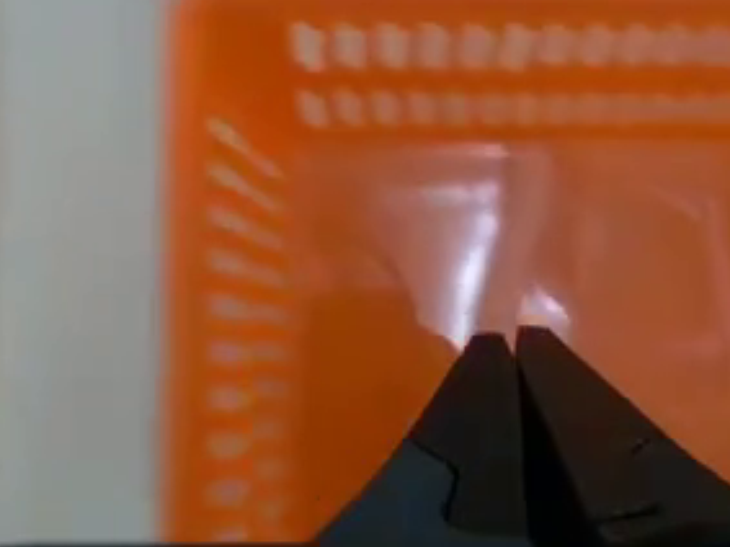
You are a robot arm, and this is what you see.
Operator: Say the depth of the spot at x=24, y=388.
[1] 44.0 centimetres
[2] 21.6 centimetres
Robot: 2
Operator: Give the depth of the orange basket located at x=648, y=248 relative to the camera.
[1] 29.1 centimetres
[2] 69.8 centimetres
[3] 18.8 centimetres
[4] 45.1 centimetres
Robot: 3
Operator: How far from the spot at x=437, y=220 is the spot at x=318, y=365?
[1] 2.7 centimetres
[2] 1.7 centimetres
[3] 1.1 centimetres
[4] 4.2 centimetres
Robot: 4
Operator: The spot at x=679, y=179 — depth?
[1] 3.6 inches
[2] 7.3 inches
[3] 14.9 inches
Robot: 2
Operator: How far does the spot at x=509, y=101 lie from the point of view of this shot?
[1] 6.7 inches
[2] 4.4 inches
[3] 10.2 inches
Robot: 1
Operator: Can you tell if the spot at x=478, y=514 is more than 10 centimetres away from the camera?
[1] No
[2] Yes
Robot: 1
